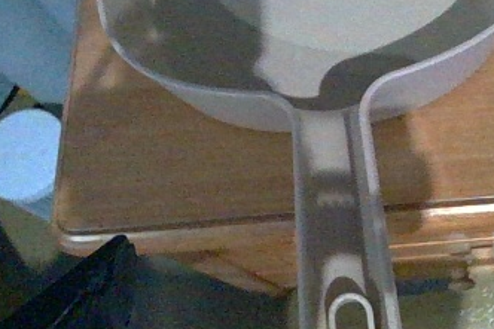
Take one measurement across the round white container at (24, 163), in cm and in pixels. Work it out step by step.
Actual span: about 11.4 cm
Opposite edges: (11, 203), (23, 108)
Span in the image = sqrt((23 - 11)^2 + (203 - 108)^2) = 96 px
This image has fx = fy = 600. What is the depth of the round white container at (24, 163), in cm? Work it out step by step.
Depth = focal length * actual span / span in the image = 600 * 11.4 / 96 = 71.2 cm
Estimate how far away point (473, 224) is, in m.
0.279
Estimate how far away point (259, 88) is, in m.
0.310
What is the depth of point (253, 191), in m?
0.288
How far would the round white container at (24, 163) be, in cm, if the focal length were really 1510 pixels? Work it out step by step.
Depth = focal length * actual span / span in the image = 1510 * 11.4 / 96 = 179.3 cm
